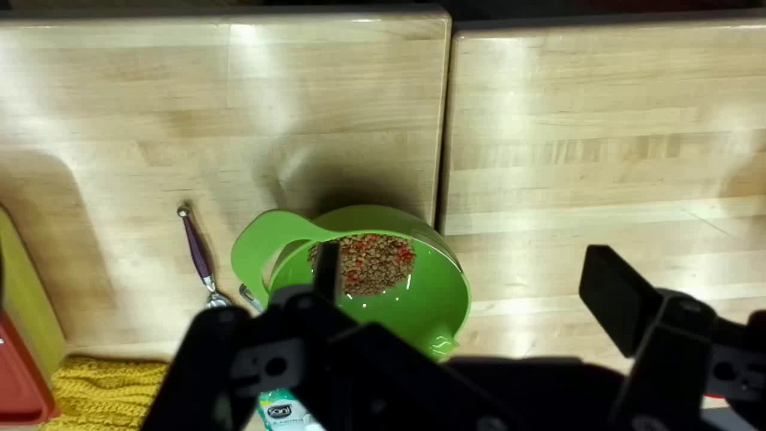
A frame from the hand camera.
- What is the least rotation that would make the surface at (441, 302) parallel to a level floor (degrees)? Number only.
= 69
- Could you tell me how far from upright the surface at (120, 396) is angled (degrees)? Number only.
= 81
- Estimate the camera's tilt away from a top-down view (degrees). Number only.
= 35
